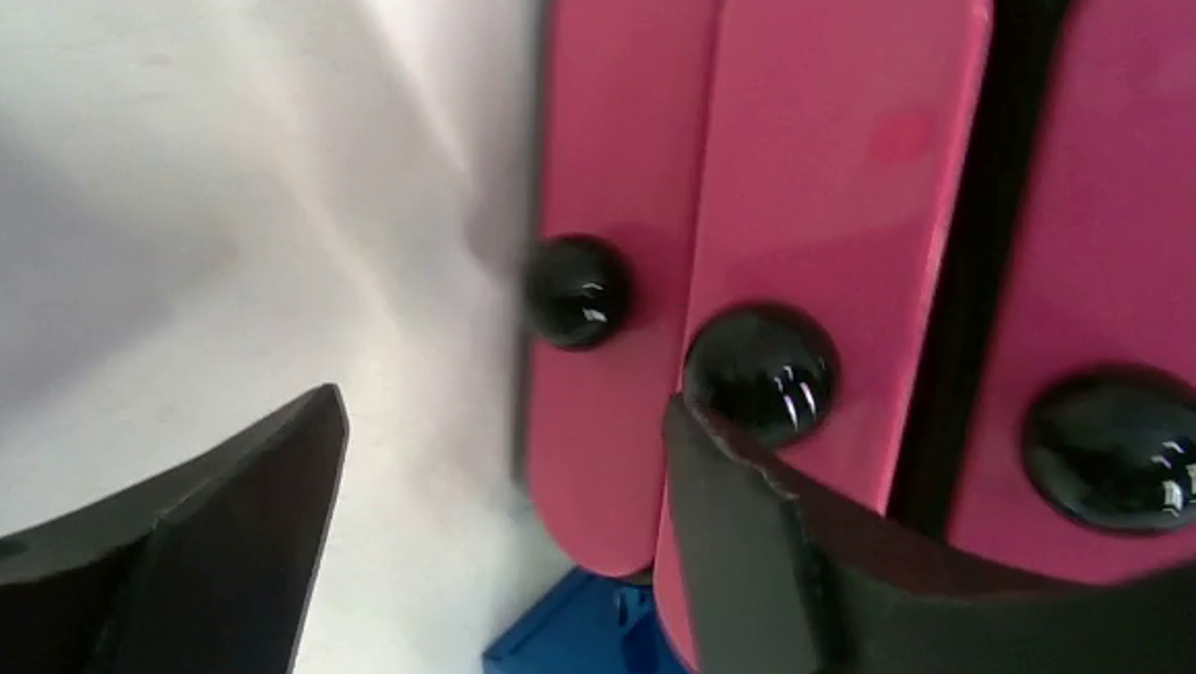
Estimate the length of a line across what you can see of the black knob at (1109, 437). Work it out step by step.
Real span ≈ 2.8 cm
Edges: (1109, 371), (1109, 530)
Span in pixels = 530 - 371 = 159 px
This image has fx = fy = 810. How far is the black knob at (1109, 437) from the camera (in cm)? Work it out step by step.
Distance from the camera = focal length · real span / span in pixels = 810 · 2.8 / 159 = 14.3 cm
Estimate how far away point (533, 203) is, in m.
0.240
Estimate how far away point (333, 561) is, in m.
0.216
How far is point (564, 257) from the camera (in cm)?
20.9
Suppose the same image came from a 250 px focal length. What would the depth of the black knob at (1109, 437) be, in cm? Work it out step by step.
Distance from the camera = focal length · real span / span in pixels = 250 · 2.8 / 159 = 4.4 cm
